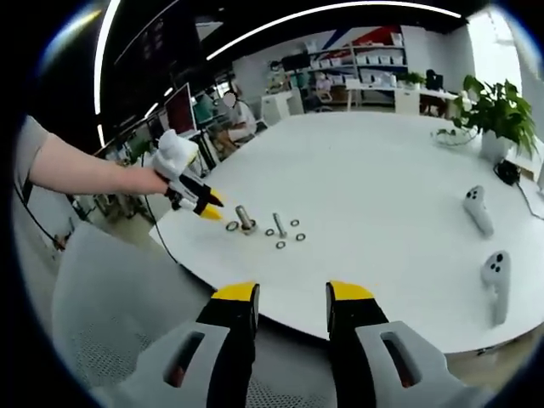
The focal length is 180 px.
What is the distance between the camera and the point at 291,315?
0.759 ft

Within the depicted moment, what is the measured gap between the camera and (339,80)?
13.955 ft

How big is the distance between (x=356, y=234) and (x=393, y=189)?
0.559 ft

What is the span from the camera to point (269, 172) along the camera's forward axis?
59.6 centimetres

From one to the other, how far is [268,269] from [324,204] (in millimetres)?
194

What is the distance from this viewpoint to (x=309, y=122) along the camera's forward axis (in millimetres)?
973

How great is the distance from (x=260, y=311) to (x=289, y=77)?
4701mm

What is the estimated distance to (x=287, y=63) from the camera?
3.168m

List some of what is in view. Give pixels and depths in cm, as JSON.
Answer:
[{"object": "stud", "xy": [244, 218], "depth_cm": 37.0}]

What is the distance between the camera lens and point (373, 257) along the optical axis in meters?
0.271

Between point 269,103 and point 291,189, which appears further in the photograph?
point 269,103

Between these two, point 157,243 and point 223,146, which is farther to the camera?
point 223,146

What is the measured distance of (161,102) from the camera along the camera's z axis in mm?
3748

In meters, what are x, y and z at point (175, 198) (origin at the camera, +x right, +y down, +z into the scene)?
(-0.210, -0.012, 0.297)

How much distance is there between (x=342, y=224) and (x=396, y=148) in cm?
41.0

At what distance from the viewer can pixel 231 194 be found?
0.550 meters

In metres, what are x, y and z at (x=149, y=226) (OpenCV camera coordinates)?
(-2.043, 0.326, 2.114)

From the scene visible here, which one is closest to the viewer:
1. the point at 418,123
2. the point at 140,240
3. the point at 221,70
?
the point at 418,123
